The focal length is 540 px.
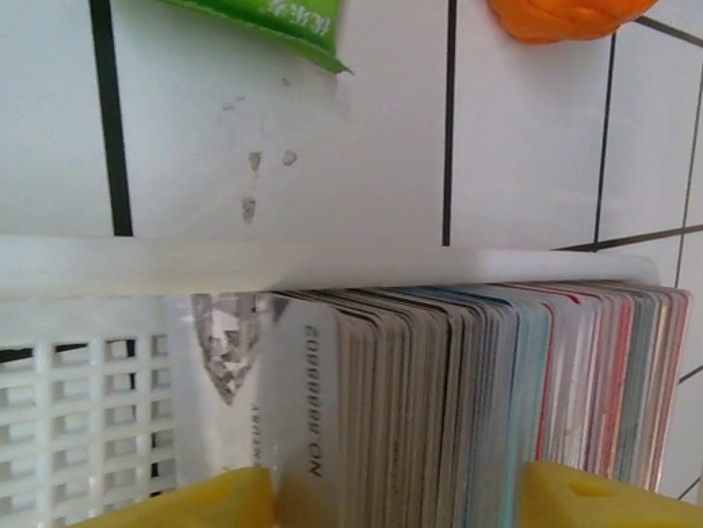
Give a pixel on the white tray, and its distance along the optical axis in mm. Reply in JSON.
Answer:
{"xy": [57, 409], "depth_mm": 110}

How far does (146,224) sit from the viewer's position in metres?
0.118

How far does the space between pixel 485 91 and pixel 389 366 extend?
4.88 inches

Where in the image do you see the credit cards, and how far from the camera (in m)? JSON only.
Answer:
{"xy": [462, 409], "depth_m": 0.101}

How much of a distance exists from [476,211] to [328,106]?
2.69 inches

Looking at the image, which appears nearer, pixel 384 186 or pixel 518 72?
pixel 384 186

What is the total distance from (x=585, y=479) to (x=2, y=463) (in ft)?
0.351

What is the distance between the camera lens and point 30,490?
0.109 metres

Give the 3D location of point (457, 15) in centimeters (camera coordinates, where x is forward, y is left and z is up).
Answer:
(16.6, -3.3, 7.6)

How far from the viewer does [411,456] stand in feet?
0.301

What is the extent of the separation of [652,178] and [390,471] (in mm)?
242

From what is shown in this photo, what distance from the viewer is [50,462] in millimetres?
110

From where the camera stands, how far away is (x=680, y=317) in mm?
165

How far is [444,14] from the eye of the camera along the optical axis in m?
0.162

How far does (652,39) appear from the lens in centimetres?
24.3

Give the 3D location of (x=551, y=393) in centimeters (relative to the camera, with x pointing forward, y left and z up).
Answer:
(12.1, -4.7, -3.0)

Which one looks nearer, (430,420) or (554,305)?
(430,420)

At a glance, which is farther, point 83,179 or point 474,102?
point 474,102

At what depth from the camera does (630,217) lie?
0.840 ft
